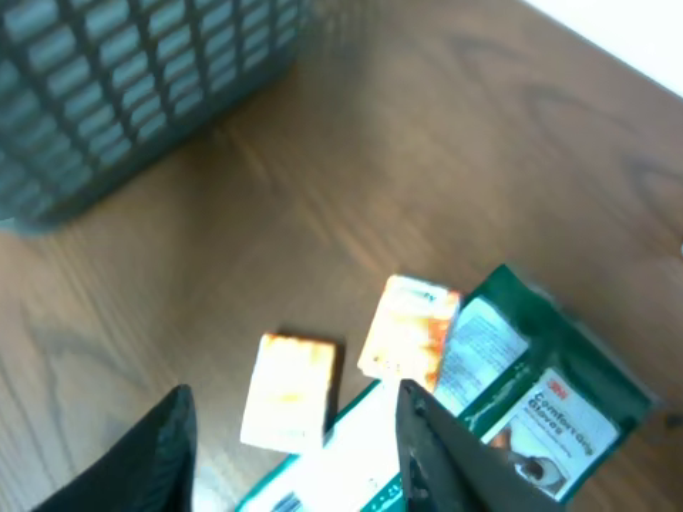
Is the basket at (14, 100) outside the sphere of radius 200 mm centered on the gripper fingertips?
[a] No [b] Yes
b

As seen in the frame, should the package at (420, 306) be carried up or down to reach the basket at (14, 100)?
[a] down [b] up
b

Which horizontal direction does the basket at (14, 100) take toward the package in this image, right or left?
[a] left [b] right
b

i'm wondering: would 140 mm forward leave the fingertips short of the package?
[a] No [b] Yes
b

